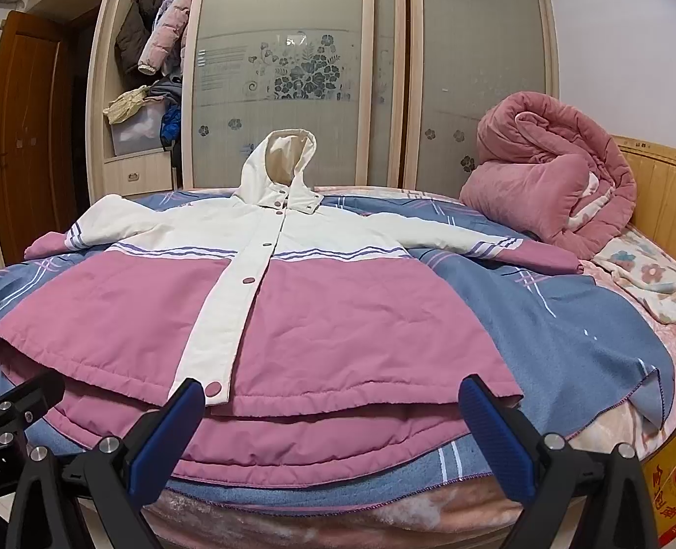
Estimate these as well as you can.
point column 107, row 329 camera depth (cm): 22.8
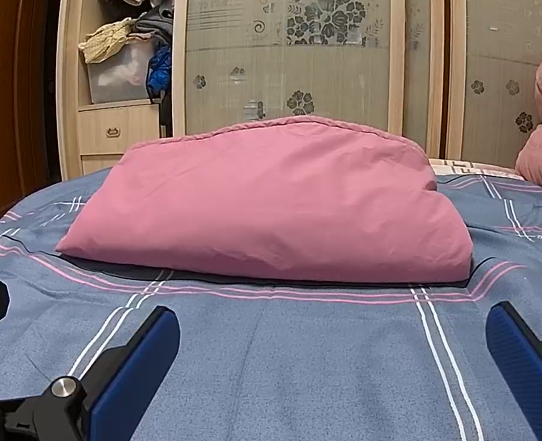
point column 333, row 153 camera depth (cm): 51.4
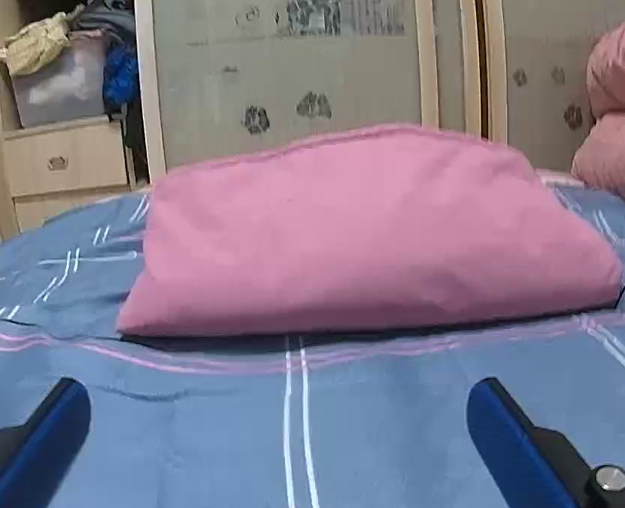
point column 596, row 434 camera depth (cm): 27.4
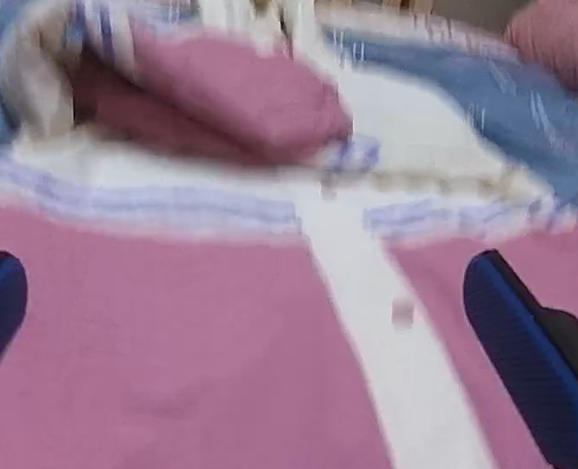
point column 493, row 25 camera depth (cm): 132.5
